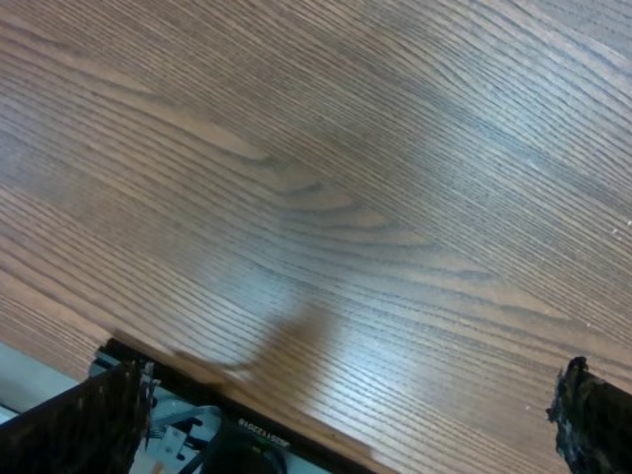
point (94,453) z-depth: 8.4 cm.
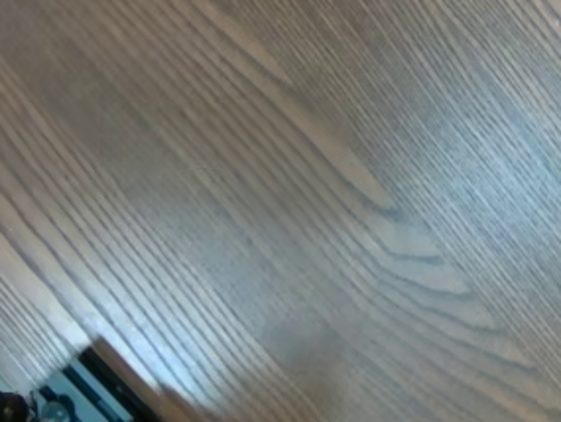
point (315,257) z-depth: 39.3 cm.
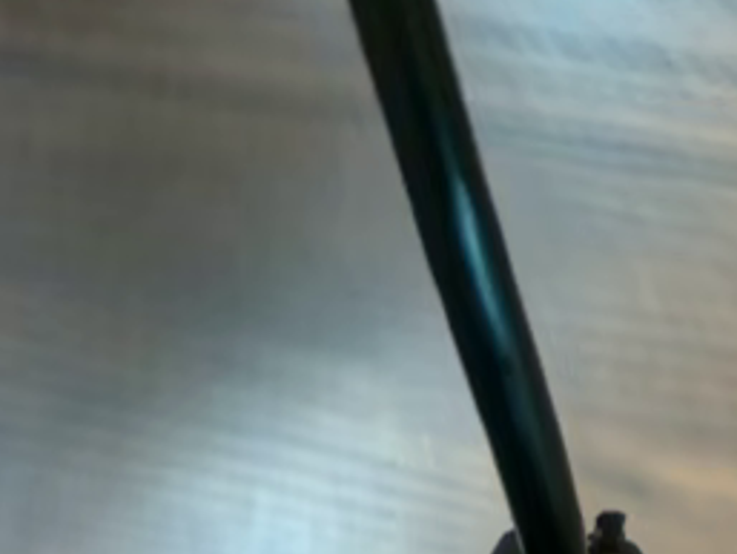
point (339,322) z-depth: 20.0 cm.
